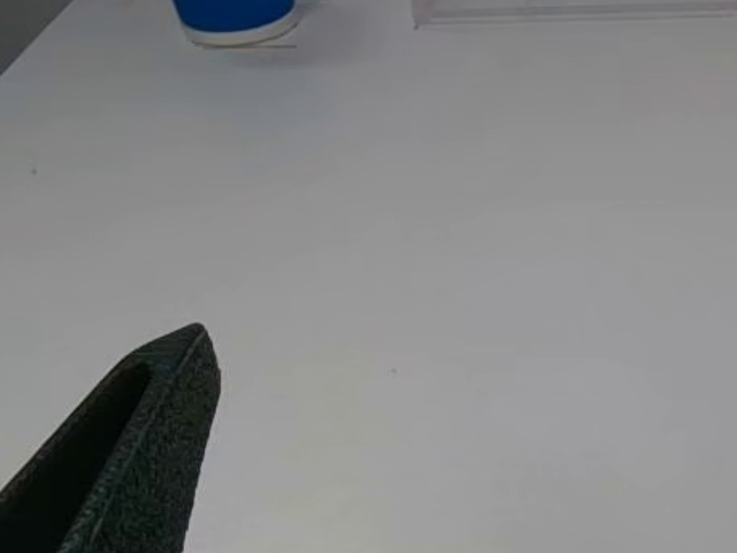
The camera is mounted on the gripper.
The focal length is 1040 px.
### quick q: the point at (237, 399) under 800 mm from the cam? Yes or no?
yes

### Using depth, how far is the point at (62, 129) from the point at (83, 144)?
about 21 mm

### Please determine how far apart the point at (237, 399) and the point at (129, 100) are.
about 237 mm

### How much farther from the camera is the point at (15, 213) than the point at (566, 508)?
about 176 mm

